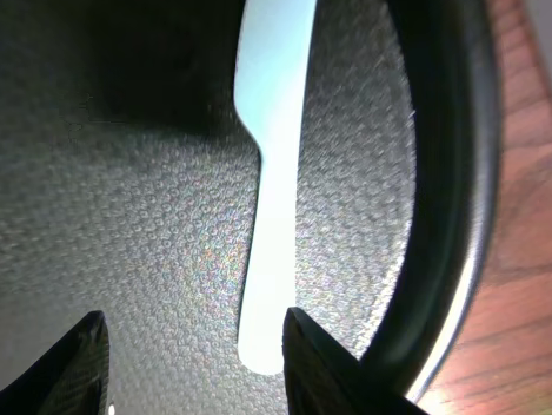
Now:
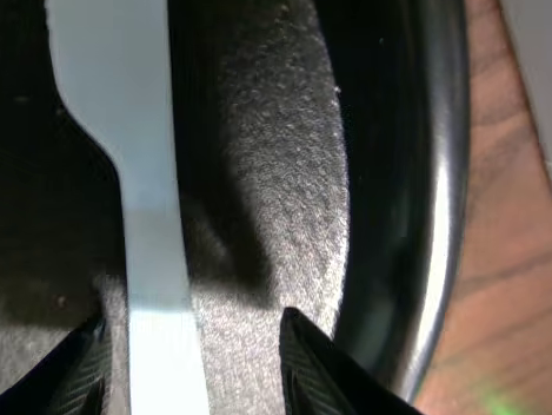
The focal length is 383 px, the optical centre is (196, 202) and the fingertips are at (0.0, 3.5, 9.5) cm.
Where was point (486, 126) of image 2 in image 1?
[528, 148]
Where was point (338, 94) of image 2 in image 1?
[414, 116]
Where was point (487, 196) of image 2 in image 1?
[529, 201]
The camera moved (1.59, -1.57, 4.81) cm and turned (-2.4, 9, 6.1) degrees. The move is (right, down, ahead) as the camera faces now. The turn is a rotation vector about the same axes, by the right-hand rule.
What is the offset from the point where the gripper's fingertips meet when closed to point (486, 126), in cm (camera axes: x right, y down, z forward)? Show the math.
Match in image 1: (528, 148)
Lens distortion: small
Corrected for the turn = (528, 148) rotated by (2.4, -9, -6.1) degrees = (429, 110)
Disparity in x = 429 − 486 = -57 px
Pixels from centre = 429 − 196 = 233 px
Depth = (focal length × move right − pixels from centre × move ahead) ÷ disparity = (383 × 1.59 − 233 × 4.81) ÷ (-57) = (608.97 − 1120.73) ÷ (-57) = -511.76 ÷ (-57) = 9.0 cm
Right of the camera = (x − centre x) × depth ÷ focal length = (486 − 196) × 9.0 ÷ 383 = 6.8 cm
Down from the camera = (y − centre y) × depth ÷ focal length = (126 − 202) × 9.0 ÷ 383 = -1.8 cm
Offset = (right, down, depth) − fingertips = (6.8, -1.8, 9.0) − (0.0, 3.5, 9.5) = (6.8, -5.3, -0.5) cm
If I closed now, would that point be between the fingertips? no
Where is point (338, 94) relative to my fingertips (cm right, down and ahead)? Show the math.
Match in image 1: (414, 116)
Lens distortion: small
Corrected for the turn = (414, 116) rotated by (2.4, -9, -6.1) degrees = (332, 87)
Disparity in y = 87 − 94 = -7 px, too small to triangulate
Estimated depth ≈ 8.4 cm
Right of the camera = (x − centre x) × depth ÷ focal length = (338 − 196) × 8.4 ÷ 383 = 3.1 cm
Down from the camera = (y − centre y) × depth ÷ focal length = (94 − 202) × 8.4 ÷ 383 = -2.4 cm
Offset = (right, down, depth) − fingertips = (3.1, -2.4, 8.4) − (0.0, 3.5, 9.5) = (3.1, -5.9, -1.1) cm
If I closed now, would that point be between the fingertips? no
